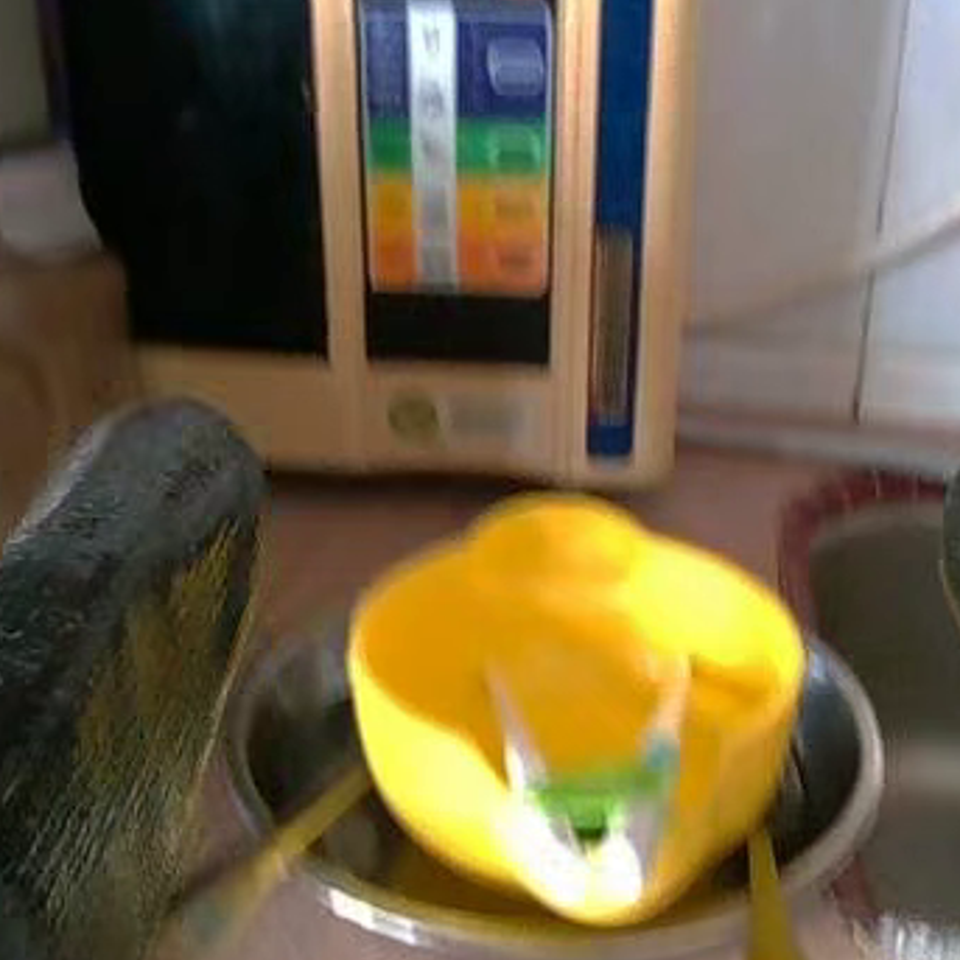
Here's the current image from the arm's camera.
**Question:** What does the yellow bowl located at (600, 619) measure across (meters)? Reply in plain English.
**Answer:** 0.108m wide.

